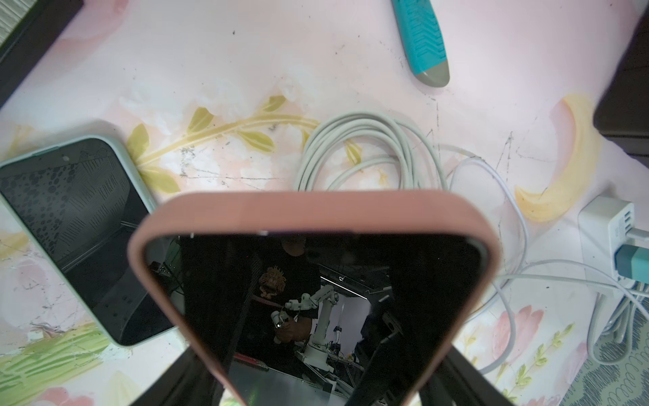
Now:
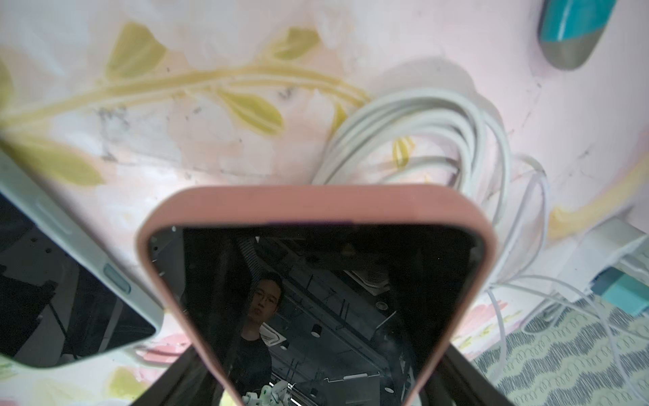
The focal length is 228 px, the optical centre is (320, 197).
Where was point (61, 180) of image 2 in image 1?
[159, 190]
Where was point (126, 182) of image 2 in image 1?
[190, 189]
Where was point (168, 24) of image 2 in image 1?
[214, 105]
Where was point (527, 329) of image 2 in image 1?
[603, 358]
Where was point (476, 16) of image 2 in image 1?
[369, 72]
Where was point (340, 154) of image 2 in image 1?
[310, 156]
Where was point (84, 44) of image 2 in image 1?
[179, 119]
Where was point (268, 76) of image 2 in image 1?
[262, 120]
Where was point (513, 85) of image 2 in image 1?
[414, 102]
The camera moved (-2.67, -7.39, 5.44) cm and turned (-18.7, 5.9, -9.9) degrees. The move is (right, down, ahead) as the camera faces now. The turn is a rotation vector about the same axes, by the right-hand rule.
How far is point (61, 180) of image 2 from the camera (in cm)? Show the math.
Same point in image 1: (159, 190)
Lens distortion: small
Corrected for the turn = (159, 190) rotated by (18.7, -5.9, 9.9) degrees = (114, 72)
Parallax in y = 72 − 180 = -108 px
Pixels from centre = 72 − 197 = -125 px
Depth = (focal length × move down − pixels from centre × move ahead) ÷ parallax = (228 × (-7.39) − (-125) × 5.44) ÷ (-108) = (-1684.92 − (-680)) ÷ (-108) = -1004.92 ÷ (-108) = 9.3 cm
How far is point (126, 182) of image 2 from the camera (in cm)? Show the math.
Same point in image 1: (190, 189)
Lens distortion: small
Corrected for the turn = (190, 189) rotated by (18.7, -5.9, 9.9) degrees = (154, 78)
Parallax in y = 78 − 182 = -104 px
Pixels from centre = 78 − 197 = -119 px
Depth = (focal length × move down − pixels from centre × move ahead) ÷ parallax = (228 × (-7.39) − (-119) × 5.44) ÷ (-104) = (-1684.92 − (-647.36)) ÷ (-104) = -1037.56 ÷ (-104) = 10.0 cm
